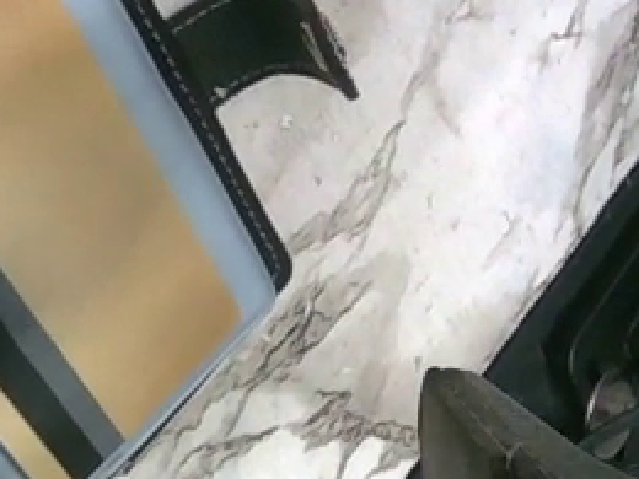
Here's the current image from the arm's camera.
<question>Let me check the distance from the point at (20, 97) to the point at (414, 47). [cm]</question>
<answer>12.1</answer>
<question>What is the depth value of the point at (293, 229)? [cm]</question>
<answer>24.5</answer>
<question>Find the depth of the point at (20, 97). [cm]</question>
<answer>17.7</answer>
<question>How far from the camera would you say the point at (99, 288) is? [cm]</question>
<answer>19.4</answer>
